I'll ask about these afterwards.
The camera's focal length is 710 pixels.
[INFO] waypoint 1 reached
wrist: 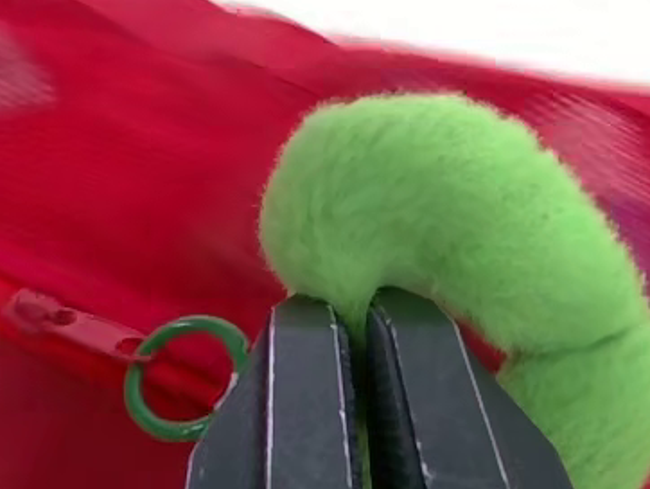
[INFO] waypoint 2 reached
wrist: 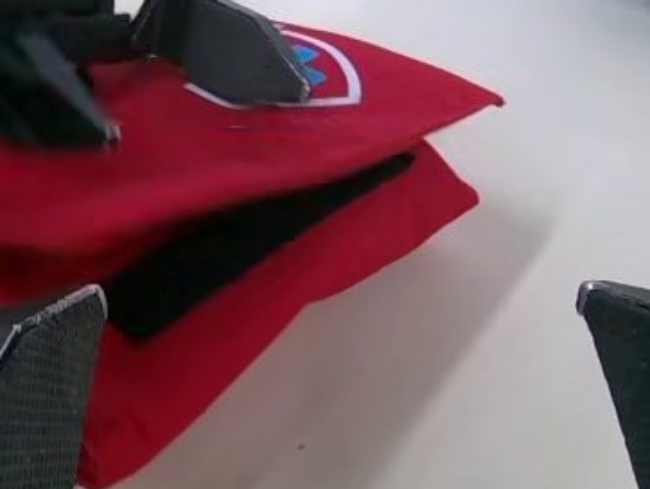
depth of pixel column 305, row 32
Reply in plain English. In this image, the depth of pixel column 305, row 32 is roughly 25.5 centimetres.
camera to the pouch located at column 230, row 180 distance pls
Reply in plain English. In camera coordinates, the pouch located at column 230, row 180 has a depth of 17.8 centimetres.
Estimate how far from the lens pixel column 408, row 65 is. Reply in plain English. In this image, the depth of pixel column 408, row 65 is roughly 25.0 centimetres.
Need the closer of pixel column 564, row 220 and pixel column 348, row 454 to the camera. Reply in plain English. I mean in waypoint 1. From the camera's viewpoint, the closer of pixel column 564, row 220 and pixel column 348, row 454 is pixel column 348, row 454.
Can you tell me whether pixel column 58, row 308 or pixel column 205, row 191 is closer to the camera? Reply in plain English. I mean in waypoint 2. The nearer to the camera, of pixel column 58, row 308 and pixel column 205, row 191, is pixel column 58, row 308.
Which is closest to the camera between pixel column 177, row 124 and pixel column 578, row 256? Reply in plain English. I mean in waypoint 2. Between pixel column 177, row 124 and pixel column 578, row 256, the lens is nearest to pixel column 177, row 124.
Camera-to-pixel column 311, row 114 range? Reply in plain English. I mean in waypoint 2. Along the camera's viewing axis, pixel column 311, row 114 is 21.4 centimetres out.
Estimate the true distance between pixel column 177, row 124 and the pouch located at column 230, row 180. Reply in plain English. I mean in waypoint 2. Measured in 3D, the distance from pixel column 177, row 124 to the pouch located at column 230, row 180 is 4.0 centimetres.
